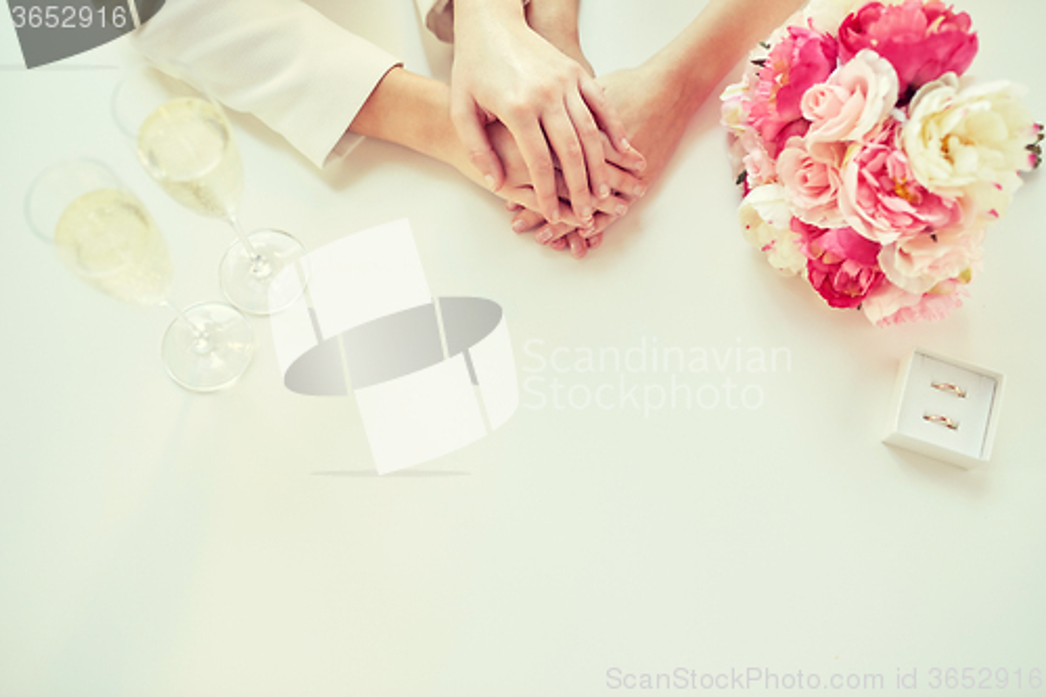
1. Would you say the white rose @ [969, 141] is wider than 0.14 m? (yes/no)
no
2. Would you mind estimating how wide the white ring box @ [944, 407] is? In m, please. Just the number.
0.070
